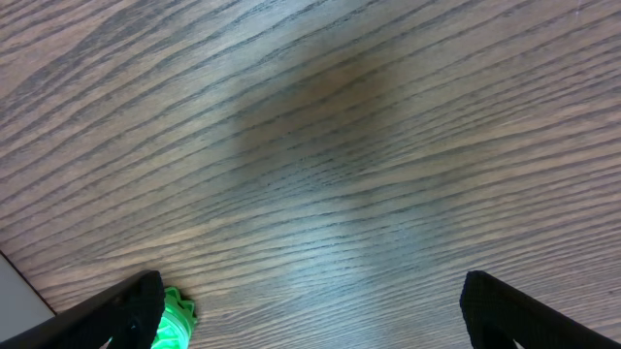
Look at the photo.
I need the offset from my fingertips to the green disc seen at (174, 321) along my own left/right, up/down and forward/back axes.
Options: left: 8.5 cm / down: 9.6 cm / forward: 6.9 cm | left: 8.5 cm / up: 9.6 cm / forward: 6.9 cm | right: 8.5 cm / down: 9.6 cm / forward: 6.9 cm | right: 8.5 cm / up: 9.6 cm / forward: 6.9 cm
-> left: 8.5 cm / down: 9.6 cm / forward: 6.9 cm
